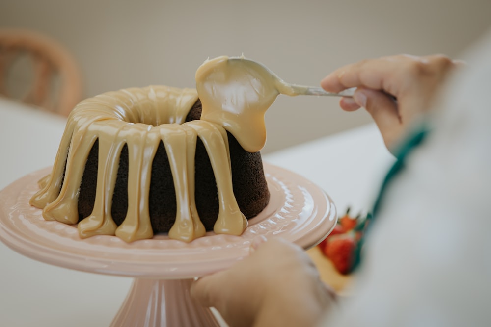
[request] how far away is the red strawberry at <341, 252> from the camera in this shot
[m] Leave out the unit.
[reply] 0.78
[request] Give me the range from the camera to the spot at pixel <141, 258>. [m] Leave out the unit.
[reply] 0.52
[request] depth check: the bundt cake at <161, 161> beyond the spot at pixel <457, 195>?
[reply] yes
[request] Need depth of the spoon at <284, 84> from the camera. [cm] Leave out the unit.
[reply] 59
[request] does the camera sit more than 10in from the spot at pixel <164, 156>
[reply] yes
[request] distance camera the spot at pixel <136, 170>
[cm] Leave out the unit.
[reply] 57
